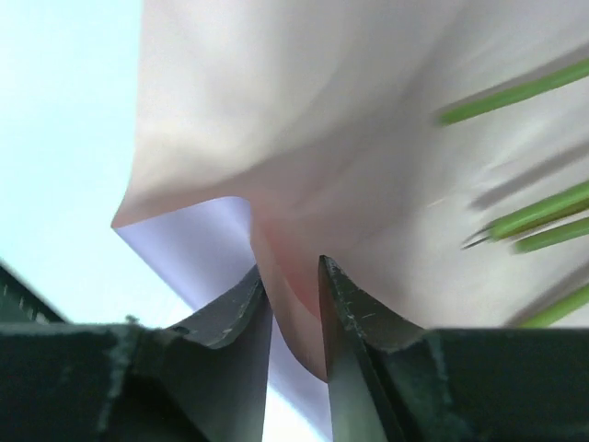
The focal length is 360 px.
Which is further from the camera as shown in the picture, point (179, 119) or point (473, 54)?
point (179, 119)

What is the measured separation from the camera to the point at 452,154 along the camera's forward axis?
5.09 inches

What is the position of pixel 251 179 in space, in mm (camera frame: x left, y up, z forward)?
(20, 19, 153)

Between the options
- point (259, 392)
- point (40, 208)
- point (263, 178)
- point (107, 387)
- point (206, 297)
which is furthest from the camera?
point (40, 208)

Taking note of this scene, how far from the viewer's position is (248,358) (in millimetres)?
78

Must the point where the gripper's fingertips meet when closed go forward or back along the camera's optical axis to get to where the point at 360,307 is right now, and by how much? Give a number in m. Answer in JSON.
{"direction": "back", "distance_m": 0.060}

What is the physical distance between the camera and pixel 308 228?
5.98 inches

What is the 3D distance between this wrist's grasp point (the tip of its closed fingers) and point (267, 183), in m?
0.04

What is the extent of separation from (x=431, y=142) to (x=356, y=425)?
0.324 feet

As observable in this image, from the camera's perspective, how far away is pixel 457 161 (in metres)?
0.13

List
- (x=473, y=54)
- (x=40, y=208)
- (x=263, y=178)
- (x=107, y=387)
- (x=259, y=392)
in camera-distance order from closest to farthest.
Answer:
1. (x=107, y=387)
2. (x=259, y=392)
3. (x=473, y=54)
4. (x=263, y=178)
5. (x=40, y=208)

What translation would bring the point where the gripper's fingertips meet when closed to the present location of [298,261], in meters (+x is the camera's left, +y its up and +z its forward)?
(-0.001, 0.000, 0.008)

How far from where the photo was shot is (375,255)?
0.15 m

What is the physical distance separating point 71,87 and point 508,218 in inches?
7.87

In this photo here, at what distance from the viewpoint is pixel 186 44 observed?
0.483 ft

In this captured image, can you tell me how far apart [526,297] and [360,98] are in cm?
9.7

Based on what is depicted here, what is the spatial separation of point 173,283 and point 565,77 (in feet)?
0.59

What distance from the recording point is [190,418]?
0.165ft

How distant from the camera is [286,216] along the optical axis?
0.15m

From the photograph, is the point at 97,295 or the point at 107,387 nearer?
the point at 107,387

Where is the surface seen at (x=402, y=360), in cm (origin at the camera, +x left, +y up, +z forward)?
(-1.2, -1.6, 4.3)

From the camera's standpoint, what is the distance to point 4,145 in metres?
0.19

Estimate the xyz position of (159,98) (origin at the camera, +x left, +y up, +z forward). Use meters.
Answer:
(0.061, 0.055, 0.157)

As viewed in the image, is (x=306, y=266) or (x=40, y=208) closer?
(x=306, y=266)

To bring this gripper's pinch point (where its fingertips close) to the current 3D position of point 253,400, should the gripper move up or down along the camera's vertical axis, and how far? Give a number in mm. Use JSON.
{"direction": "down", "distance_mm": 26}

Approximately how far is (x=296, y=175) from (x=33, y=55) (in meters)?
0.14

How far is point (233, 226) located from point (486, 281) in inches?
4.18
